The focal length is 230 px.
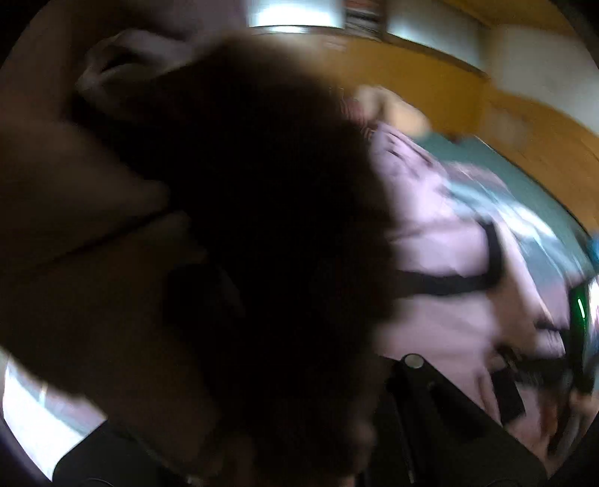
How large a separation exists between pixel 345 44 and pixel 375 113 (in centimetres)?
48.0

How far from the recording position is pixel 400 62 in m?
0.85

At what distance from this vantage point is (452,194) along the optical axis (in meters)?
0.49

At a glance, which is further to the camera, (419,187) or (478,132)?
(478,132)

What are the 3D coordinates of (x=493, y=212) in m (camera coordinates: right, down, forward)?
(0.500, -0.069, 0.432)

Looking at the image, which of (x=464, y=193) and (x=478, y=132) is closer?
(x=464, y=193)

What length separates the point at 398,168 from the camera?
492 millimetres

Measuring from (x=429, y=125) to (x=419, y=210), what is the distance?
3.653 ft

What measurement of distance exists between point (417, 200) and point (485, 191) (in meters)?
0.39

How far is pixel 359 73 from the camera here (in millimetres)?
904

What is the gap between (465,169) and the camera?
2.110ft

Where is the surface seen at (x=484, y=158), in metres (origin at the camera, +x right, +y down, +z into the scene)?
(0.950, -0.417, 0.841)

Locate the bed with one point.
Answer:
[539,195]

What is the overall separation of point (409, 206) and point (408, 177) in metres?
0.08

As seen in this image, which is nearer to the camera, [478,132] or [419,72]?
[419,72]

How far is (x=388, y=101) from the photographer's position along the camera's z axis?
0.72 m

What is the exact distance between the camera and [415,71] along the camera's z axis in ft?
2.87

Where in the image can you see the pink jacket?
(442, 262)

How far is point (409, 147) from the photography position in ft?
1.73
